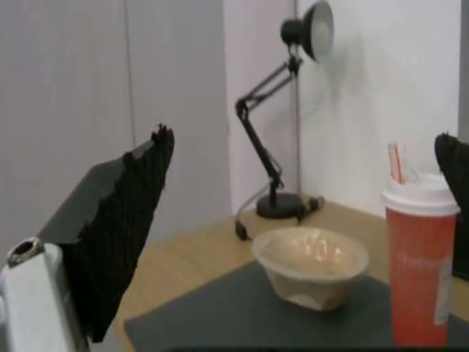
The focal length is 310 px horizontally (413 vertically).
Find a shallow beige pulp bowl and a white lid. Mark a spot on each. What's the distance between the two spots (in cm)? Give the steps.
Shallow beige pulp bowl: pixel (287, 255), depth ≈ 59.5 cm
White lid: pixel (427, 197), depth ≈ 34.5 cm
Difference in the image plane ≈ 18.8 cm
Depth difference = 59.5 - 34.5 = 25.0 cm
Distance = √(difference in the image plane² + depth difference²) = √(18.8² + 25.0²) = 31.3 cm
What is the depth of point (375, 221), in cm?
86.8
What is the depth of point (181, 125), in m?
1.261
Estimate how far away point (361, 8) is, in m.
0.908
